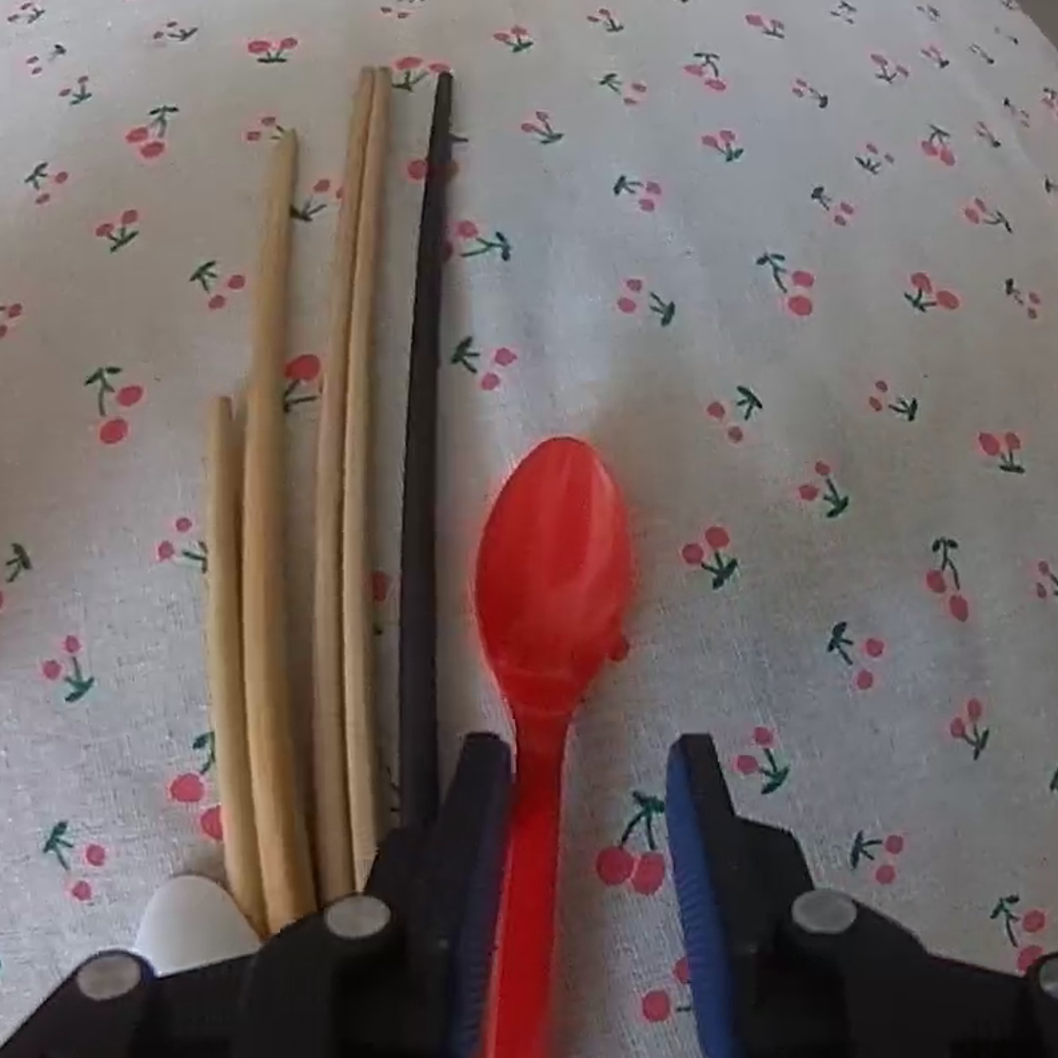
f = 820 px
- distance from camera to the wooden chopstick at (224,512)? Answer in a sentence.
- The wooden chopstick at (224,512) appears at a camera distance of 0.135 metres.
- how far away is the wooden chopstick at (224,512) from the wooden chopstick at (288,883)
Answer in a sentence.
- Measured in 3D, the distance from the wooden chopstick at (288,883) to the wooden chopstick at (224,512) is 0.064 metres.
